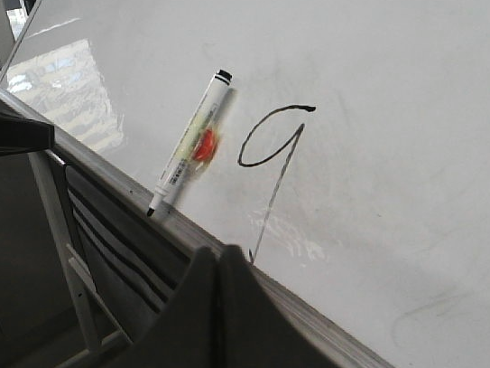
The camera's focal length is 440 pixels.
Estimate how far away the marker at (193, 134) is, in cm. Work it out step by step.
Actual size ≈ 13.5 cm
Opposite edges: (153, 213), (226, 72)
Size in the image = √((226 - 153)² + (213 - 72)²) = 159 px
Distance = focal length · actual size / size in the image = 440 · 13.5 / 159 = 37.4 cm
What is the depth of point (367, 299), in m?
0.254
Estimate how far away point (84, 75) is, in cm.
60.0
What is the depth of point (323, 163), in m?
0.304
